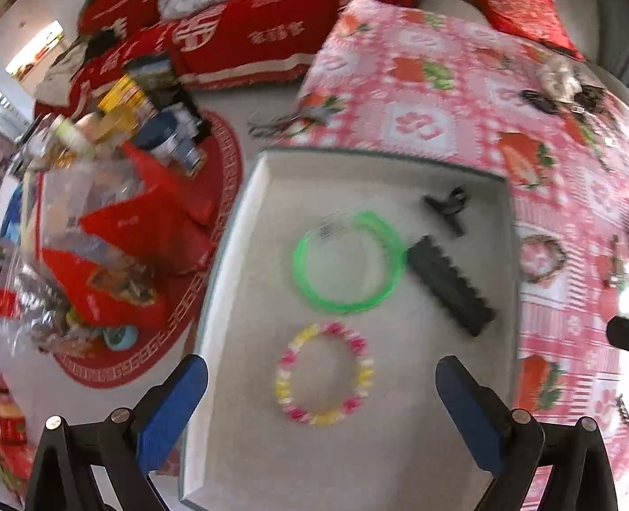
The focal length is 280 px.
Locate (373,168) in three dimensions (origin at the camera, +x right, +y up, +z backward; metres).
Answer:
(0.047, 0.071, -0.212)

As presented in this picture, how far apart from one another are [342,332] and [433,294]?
2.76 inches

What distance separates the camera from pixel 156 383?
15.55 inches

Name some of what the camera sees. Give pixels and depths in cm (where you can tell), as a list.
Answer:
- green bangle (348, 263)
- long black hair clip (451, 279): 18.1 cm
- grey tray (247, 250): 22.0 cm

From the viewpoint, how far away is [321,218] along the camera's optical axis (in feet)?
0.718

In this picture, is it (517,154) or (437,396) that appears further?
(517,154)

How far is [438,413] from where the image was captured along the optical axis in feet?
0.496

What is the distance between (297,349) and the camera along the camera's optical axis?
0.179 meters

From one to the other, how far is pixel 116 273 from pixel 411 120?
465 mm

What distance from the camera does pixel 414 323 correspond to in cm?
17.7

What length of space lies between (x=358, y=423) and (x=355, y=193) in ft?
0.571

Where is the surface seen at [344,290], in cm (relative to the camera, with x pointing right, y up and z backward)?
(2.1, -2.4, -19.1)

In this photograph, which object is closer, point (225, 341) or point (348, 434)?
point (348, 434)

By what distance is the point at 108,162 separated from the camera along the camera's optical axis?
0.431 metres

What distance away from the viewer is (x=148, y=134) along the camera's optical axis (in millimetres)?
415

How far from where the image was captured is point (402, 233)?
202mm

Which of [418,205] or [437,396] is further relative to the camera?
[418,205]

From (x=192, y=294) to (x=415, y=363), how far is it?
38.6 cm
